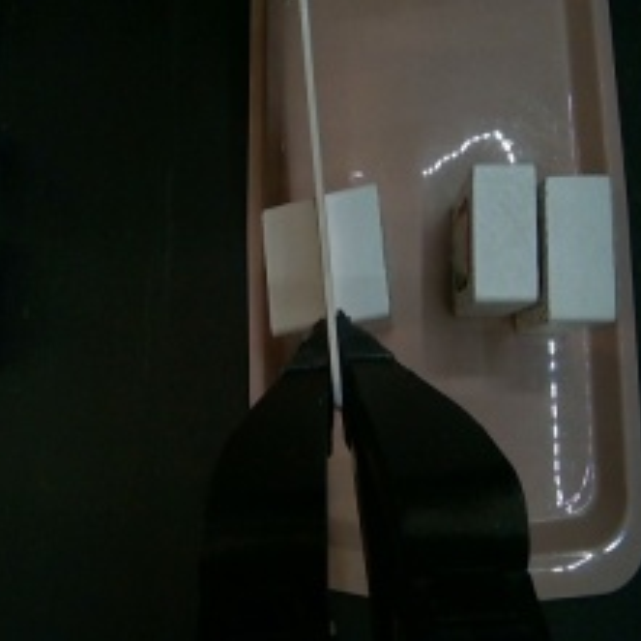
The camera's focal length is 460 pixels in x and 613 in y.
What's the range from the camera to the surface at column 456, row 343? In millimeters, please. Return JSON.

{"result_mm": 194}

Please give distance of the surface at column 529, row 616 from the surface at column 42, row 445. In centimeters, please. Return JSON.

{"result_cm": 21.4}

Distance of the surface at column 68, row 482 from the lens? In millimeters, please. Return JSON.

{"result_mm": 206}

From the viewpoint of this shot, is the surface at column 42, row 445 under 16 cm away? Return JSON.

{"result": false}

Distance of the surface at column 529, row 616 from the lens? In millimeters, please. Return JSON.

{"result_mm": 68}

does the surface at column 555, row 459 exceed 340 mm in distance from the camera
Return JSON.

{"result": false}

